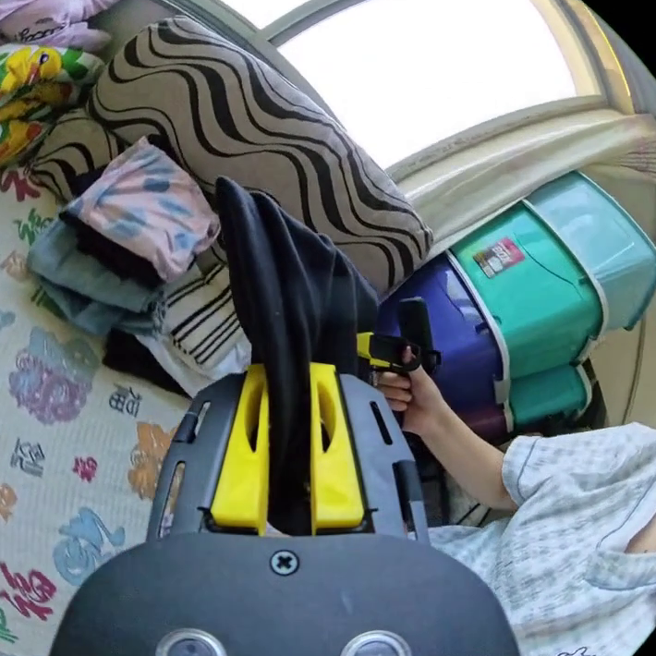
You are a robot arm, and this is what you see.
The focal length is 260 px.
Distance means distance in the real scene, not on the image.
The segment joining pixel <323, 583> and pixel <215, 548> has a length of 2.5 cm.
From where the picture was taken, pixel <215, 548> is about 3.9 cm away.
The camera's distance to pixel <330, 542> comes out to 4.4 cm.
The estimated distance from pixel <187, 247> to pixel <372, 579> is 22.3 cm.
